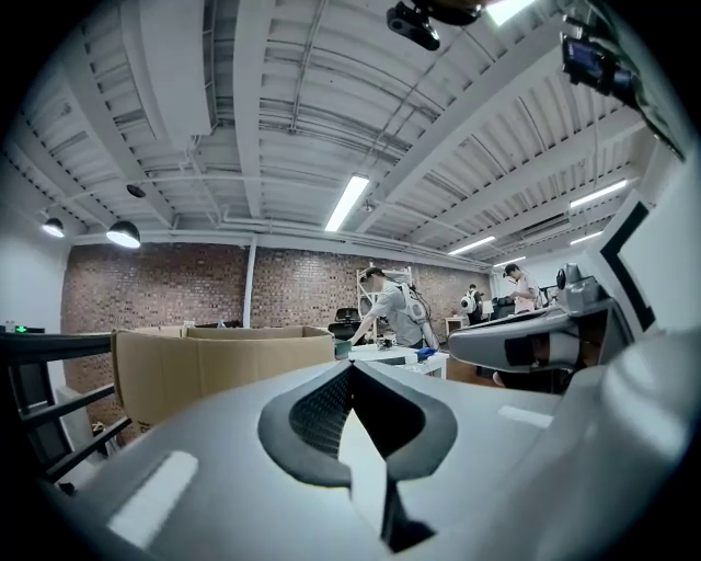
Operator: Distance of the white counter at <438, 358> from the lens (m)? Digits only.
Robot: 0.98
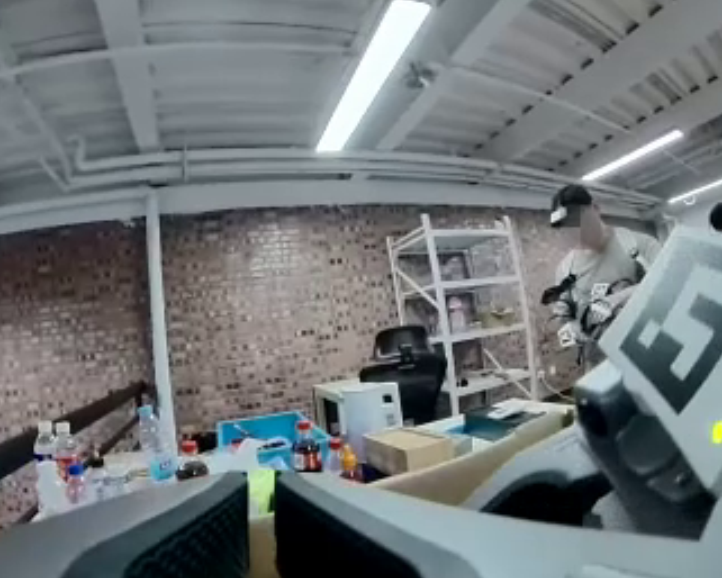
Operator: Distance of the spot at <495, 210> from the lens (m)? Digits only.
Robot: 4.10
